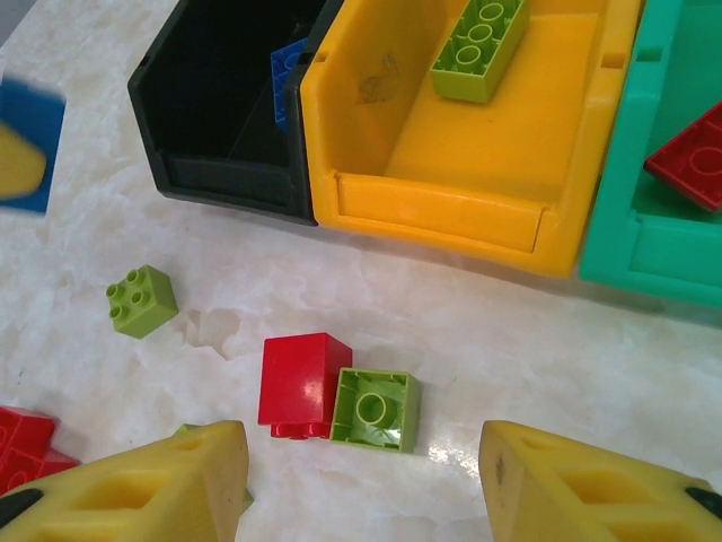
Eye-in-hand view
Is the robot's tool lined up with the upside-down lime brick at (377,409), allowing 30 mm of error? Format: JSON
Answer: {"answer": false}
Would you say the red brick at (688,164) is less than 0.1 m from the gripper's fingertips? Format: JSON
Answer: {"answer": false}
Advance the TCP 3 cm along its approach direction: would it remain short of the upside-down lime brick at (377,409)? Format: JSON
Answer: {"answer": true}
